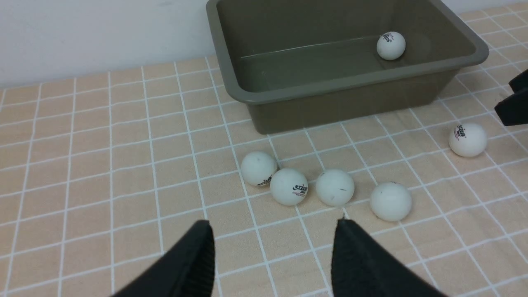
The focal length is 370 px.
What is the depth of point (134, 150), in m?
0.455
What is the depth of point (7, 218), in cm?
39.7
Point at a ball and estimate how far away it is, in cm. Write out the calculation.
Location: (334, 184)
Opposite edges: (315, 188), (354, 188)
Span in the image = 354 - 315 = 39 px
Actual span ≈ 3.9 cm
Depth = focal length × actual span / span in the image = 370 × 3.9 / 39 = 37.0 cm
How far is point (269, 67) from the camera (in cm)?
55.2
